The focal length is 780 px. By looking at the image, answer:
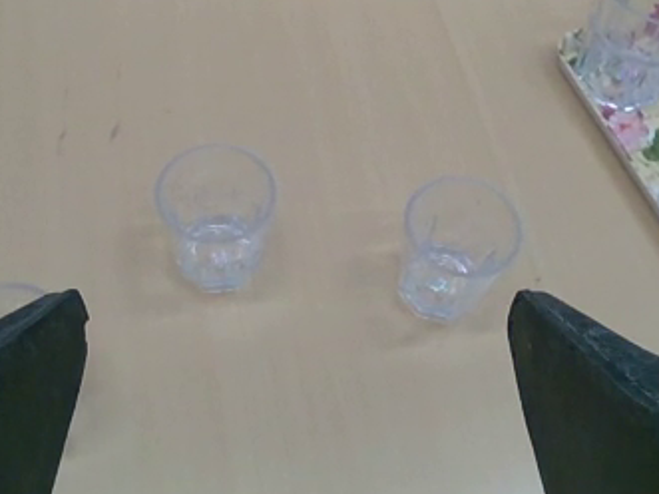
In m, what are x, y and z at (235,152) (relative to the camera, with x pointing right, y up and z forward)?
(-0.054, 0.055, 0.451)

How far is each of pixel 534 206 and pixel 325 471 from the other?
0.225 m

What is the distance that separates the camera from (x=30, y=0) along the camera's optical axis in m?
0.572

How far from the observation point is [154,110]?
52.7 cm

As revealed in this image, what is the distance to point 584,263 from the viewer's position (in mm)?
495

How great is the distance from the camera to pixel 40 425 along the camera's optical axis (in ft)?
0.421

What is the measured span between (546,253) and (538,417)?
374 mm

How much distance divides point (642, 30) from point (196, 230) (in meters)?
0.321

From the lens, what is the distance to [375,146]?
0.528 meters

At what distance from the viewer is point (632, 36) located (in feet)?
1.699

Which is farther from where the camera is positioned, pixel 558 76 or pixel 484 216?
pixel 558 76

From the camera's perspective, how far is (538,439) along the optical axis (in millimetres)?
138

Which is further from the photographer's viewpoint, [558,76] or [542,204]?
[558,76]

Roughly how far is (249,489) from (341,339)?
9.8 cm

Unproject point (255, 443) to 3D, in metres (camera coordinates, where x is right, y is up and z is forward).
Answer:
(-0.039, -0.103, 0.416)

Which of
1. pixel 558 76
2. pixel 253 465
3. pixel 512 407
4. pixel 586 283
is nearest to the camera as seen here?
pixel 253 465

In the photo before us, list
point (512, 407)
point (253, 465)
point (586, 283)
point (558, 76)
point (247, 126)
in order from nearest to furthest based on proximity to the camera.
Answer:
point (253, 465) < point (512, 407) < point (586, 283) < point (247, 126) < point (558, 76)

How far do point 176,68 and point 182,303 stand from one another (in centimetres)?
18.7

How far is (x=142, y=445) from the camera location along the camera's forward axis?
41.0 centimetres

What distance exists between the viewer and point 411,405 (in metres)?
0.435

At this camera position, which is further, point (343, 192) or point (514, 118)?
point (514, 118)

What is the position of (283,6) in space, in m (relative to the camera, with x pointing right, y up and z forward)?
(-0.035, 0.184, 0.592)

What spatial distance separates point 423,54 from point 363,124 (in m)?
0.086
